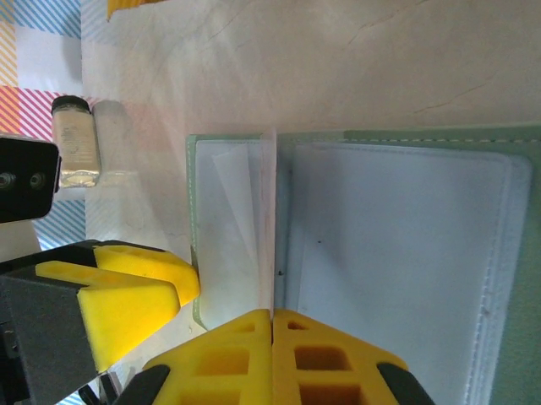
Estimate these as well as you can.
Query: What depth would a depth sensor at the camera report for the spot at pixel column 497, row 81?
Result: Looks like 7.1 cm.
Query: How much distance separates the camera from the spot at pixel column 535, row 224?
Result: That's 6.1 cm.
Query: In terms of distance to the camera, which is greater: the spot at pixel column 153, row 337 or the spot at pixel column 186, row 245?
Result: The farther one is the spot at pixel column 153, row 337.
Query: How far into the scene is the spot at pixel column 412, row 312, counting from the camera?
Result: Depth: 8.1 cm.
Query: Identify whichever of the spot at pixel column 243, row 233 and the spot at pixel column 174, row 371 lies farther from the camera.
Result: Farther: the spot at pixel column 243, row 233
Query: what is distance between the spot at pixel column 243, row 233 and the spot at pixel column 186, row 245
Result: Estimated: 8.0 cm.
